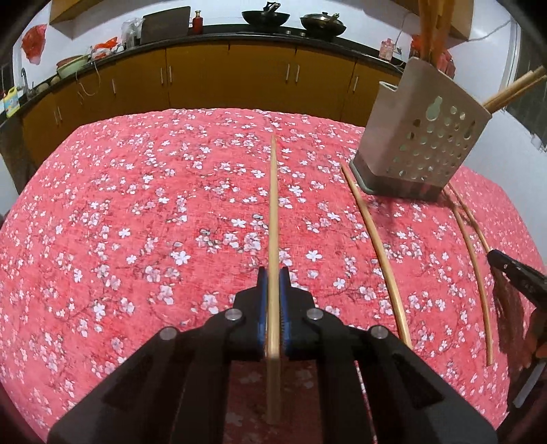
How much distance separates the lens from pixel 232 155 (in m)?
0.213

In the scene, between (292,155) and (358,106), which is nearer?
(292,155)

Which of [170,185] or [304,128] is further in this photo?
[304,128]

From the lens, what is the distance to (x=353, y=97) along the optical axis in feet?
3.763

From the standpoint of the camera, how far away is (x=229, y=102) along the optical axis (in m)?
1.144

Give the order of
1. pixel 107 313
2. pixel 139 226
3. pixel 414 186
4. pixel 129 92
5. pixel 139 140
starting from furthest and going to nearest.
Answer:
pixel 129 92
pixel 139 140
pixel 414 186
pixel 139 226
pixel 107 313

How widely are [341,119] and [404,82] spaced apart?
136.4cm

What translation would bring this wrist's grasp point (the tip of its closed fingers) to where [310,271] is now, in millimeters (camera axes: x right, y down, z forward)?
(26, -2, 9)

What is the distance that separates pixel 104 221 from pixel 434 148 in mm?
316

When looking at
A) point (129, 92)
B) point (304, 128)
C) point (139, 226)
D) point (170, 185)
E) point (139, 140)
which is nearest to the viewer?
point (139, 226)

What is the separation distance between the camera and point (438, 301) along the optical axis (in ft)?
0.420

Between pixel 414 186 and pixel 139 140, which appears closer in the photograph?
pixel 414 186

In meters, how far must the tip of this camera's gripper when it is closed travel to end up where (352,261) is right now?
0.063

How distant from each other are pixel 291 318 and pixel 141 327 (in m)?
0.093

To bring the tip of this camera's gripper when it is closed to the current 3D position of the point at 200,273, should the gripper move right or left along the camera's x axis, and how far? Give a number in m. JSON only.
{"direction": "left", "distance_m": 0.047}

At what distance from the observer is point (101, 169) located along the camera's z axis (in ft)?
0.594

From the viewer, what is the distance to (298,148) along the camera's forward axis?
0.775 feet

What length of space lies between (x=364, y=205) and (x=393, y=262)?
0.060 meters

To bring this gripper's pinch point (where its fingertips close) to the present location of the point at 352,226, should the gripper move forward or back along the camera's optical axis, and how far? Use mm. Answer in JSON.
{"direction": "forward", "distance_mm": 39}

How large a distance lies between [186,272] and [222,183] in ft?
0.291

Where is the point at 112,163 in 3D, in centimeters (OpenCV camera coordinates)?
(-19.2, -7.1, 18.9)

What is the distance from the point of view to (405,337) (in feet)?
0.344

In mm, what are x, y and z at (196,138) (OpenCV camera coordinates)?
(-92, -102, 228)

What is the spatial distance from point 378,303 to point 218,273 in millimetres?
112

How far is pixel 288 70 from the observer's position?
1.008 m

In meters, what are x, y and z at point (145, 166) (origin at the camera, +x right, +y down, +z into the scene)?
(-0.135, -0.060, 0.189)

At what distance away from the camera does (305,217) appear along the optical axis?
0.169 meters
